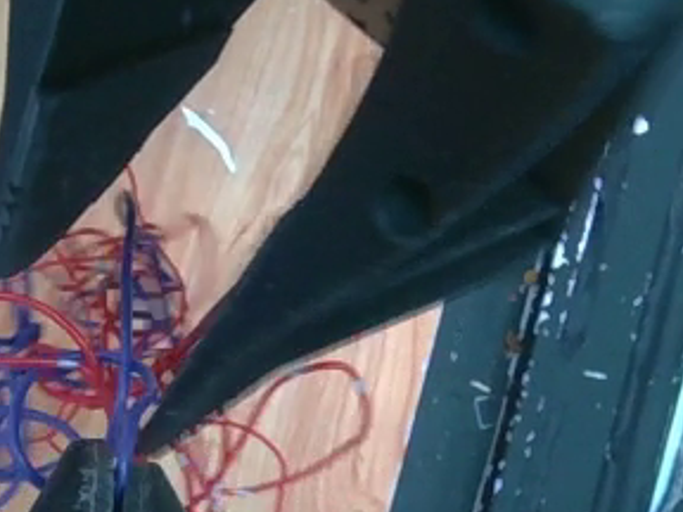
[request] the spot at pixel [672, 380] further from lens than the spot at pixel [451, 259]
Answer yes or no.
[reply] yes
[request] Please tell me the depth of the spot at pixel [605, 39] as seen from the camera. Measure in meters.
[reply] 0.089 m
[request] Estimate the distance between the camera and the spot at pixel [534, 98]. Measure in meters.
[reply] 0.102 m
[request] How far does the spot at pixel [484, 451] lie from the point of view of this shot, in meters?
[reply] 0.448 m
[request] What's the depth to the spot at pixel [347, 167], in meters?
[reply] 0.128 m
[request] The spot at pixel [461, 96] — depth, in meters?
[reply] 0.109 m
